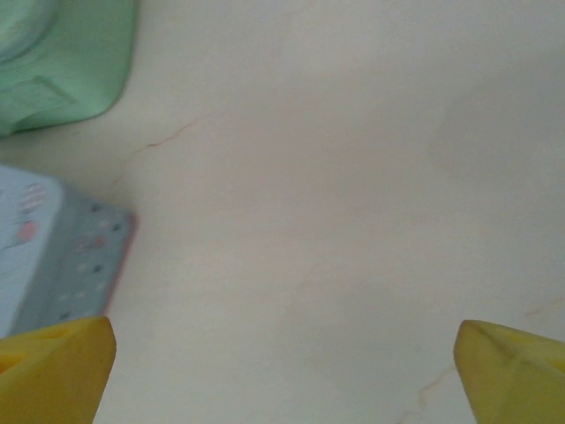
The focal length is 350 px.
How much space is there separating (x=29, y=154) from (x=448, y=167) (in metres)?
0.340

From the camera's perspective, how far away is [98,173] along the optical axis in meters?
0.282

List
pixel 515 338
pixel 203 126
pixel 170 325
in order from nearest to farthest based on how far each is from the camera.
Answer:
pixel 515 338 → pixel 170 325 → pixel 203 126

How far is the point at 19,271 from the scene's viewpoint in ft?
0.611

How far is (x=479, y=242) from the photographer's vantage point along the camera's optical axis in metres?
0.209

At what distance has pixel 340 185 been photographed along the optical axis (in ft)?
0.776

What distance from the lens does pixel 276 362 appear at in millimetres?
218

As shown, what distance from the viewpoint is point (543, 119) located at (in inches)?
8.58

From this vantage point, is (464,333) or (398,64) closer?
(464,333)

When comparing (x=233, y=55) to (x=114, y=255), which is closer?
(x=114, y=255)

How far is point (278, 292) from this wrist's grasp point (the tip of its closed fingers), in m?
0.136

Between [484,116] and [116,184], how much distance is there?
0.273 m

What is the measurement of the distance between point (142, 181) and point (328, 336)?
181mm

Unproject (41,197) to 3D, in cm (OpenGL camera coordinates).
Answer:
(-13.6, 0.8, -19.4)

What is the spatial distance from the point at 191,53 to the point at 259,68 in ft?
0.213

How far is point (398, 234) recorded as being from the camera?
0.724ft

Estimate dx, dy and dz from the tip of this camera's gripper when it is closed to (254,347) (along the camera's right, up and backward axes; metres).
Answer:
(-0.018, -0.054, -0.129)

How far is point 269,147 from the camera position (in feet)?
0.836

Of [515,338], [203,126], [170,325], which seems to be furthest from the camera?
[203,126]

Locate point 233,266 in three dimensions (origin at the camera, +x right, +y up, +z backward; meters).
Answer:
(-0.033, -0.037, -0.239)

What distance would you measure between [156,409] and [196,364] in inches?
1.55

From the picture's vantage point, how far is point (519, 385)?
0.232ft

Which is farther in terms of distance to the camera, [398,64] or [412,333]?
[398,64]

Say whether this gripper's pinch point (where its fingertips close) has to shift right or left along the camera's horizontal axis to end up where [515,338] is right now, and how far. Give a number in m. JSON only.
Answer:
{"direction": "right", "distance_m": 0.053}

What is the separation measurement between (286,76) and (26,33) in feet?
0.566

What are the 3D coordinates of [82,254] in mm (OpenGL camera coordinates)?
(-124, -27, -215)

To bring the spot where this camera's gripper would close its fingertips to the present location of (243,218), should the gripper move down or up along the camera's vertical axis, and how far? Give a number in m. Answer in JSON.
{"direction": "up", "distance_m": 0.029}
